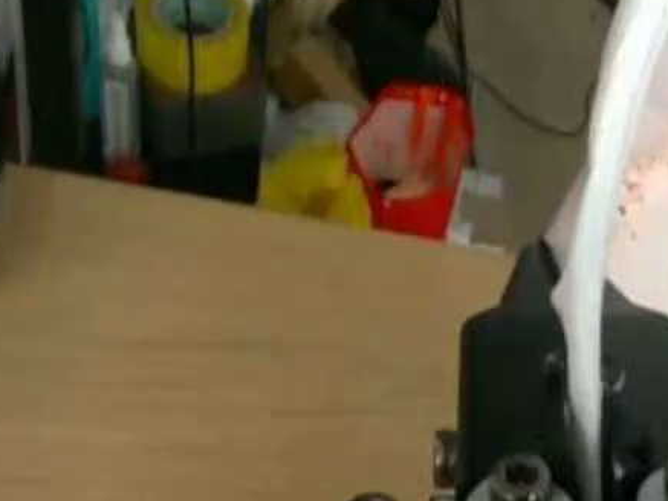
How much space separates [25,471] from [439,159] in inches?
46.77

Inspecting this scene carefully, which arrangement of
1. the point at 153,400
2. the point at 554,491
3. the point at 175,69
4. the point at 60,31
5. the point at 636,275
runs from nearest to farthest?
the point at 554,491 → the point at 636,275 → the point at 153,400 → the point at 60,31 → the point at 175,69

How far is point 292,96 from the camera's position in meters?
1.787

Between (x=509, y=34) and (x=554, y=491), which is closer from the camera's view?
(x=554, y=491)

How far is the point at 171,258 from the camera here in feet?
2.059

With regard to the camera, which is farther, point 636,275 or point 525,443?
point 636,275

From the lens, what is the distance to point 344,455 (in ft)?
1.818

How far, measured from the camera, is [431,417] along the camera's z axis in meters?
0.585

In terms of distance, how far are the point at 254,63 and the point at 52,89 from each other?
25.0 centimetres

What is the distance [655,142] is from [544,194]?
1863 mm

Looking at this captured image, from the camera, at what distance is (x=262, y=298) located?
0.623 m

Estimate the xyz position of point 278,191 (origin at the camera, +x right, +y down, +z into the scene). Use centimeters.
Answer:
(-9.1, -8.0, 141.5)

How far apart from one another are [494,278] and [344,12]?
1.393 meters

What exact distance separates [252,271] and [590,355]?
0.535m

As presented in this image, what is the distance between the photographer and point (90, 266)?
609 mm

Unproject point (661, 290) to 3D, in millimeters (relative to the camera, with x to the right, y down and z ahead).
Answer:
(85, 8, 182)

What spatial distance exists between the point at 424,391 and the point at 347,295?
9.3cm

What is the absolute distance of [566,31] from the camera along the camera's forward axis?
8.075ft

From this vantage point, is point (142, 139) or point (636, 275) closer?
point (636, 275)

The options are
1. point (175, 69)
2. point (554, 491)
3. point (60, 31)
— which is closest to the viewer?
point (554, 491)

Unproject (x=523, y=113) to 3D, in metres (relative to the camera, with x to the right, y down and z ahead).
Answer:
(0.560, -0.305, 2.154)

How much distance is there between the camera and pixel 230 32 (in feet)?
2.978

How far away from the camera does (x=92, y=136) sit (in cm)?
91.0
